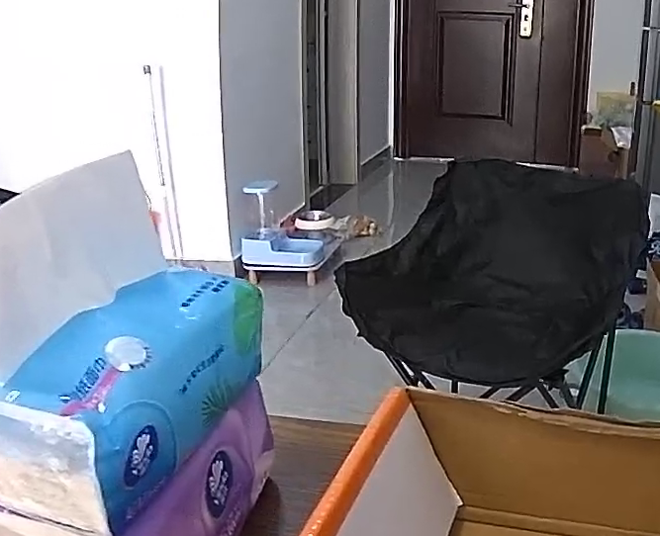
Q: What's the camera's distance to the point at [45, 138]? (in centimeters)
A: 279.4 cm
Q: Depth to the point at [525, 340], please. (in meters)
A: 1.319 m
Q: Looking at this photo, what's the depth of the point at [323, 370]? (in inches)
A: 83.4 in
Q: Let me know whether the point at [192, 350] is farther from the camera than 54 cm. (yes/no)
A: no
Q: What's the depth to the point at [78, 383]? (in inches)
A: 10.2 in
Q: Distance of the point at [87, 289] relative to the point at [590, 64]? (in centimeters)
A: 431.2 cm
